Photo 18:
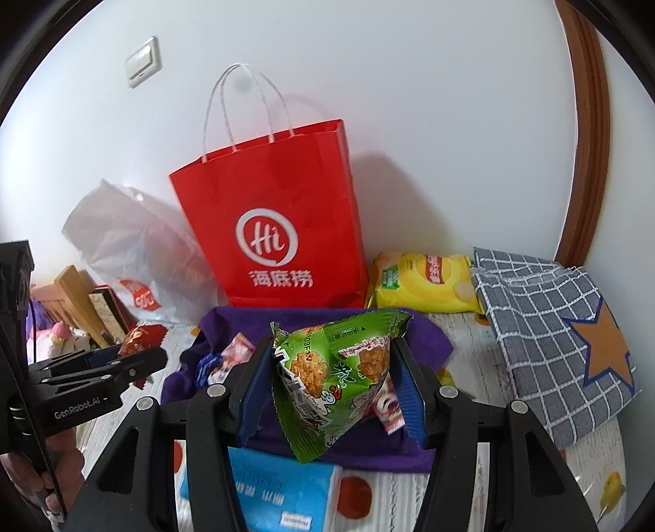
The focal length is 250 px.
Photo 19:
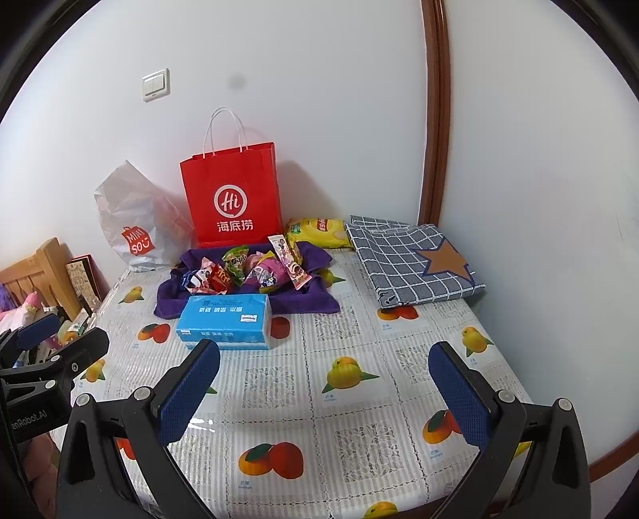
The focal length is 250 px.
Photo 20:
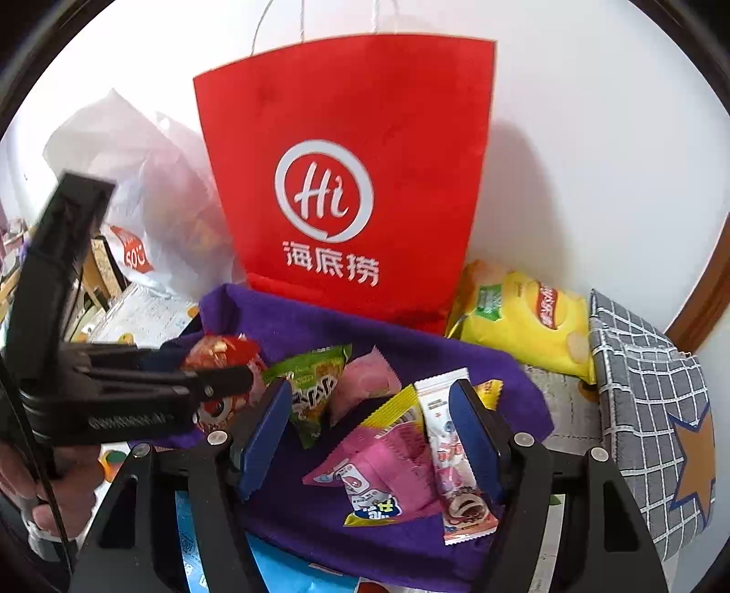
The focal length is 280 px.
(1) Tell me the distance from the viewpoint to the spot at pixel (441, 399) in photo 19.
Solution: 30 cm
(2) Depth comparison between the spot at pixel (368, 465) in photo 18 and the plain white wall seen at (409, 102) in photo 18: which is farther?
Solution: the plain white wall seen at (409, 102) in photo 18
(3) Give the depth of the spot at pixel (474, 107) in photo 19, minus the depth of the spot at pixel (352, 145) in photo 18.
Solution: 8 cm
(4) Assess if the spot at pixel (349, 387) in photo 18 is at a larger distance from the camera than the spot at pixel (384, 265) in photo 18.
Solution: no
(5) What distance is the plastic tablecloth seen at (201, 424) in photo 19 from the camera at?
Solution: 27 cm
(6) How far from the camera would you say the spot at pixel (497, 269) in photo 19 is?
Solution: 46 cm
